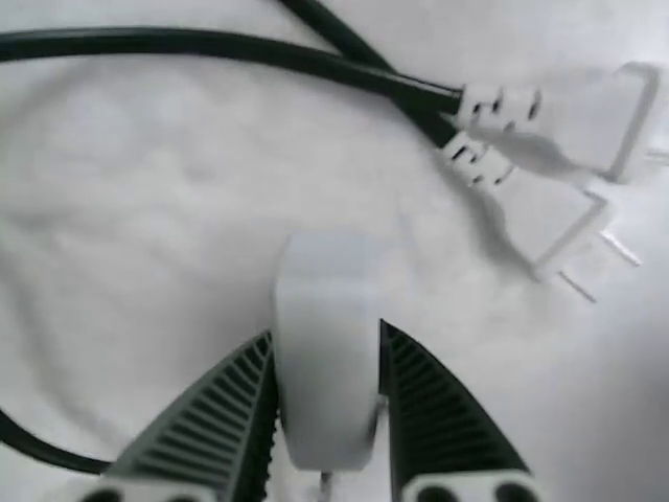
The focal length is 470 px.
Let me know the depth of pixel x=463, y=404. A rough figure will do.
~4 inches
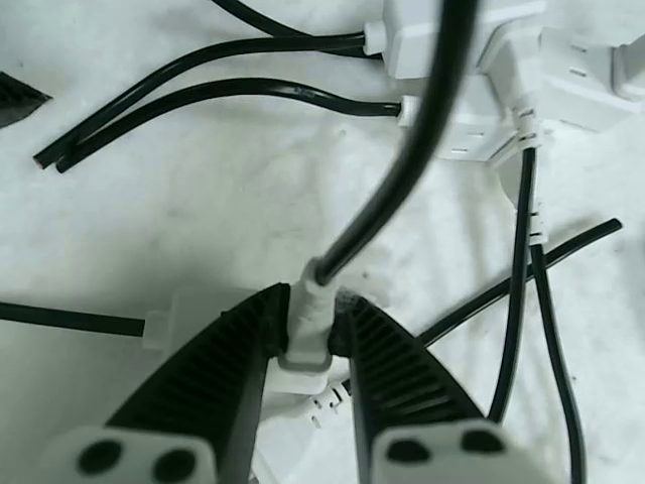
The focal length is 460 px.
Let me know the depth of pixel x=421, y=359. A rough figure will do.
~4 inches
